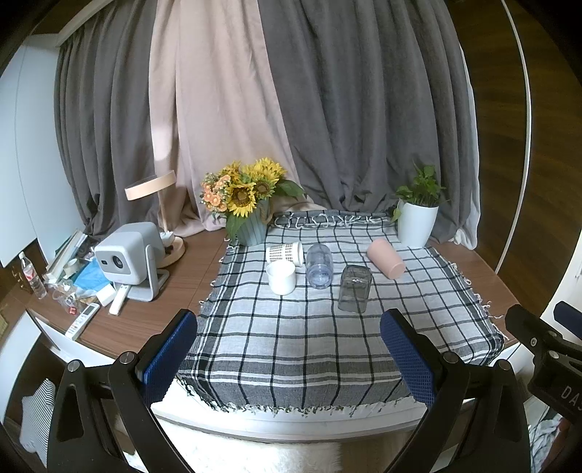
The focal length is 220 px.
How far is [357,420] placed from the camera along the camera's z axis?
0.451 meters

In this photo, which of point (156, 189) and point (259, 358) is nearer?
point (259, 358)

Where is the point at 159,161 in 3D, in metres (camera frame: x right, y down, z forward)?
(-0.480, -0.321, 0.695)

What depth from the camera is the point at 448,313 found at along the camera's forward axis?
1.355 feet

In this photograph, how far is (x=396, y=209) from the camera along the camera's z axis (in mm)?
630

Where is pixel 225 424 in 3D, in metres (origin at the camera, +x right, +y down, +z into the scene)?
(-0.171, 0.486, 0.454)

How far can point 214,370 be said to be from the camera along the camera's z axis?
353 mm

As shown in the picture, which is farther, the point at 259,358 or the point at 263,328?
the point at 263,328

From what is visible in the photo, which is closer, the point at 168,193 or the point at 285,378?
the point at 285,378

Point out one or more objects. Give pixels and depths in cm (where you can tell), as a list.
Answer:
- pink cup [385, 258]: 54.4 cm
- clear bluish cup [319, 265]
- grey projector [127, 260]: 43.4 cm
- lamp [151, 186]: 53.4 cm
- checked cloth [291, 338]: 41.8 cm
- white cup [280, 277]: 49.4 cm

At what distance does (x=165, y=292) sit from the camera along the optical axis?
0.557m

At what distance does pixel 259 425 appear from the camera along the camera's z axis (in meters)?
0.469

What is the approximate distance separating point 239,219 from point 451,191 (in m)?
0.693

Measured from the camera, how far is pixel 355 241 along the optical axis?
722 mm

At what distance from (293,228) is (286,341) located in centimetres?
48.9

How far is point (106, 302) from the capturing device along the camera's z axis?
49.4cm

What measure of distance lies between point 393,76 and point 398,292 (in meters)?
0.695

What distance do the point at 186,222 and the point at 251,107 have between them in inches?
20.75
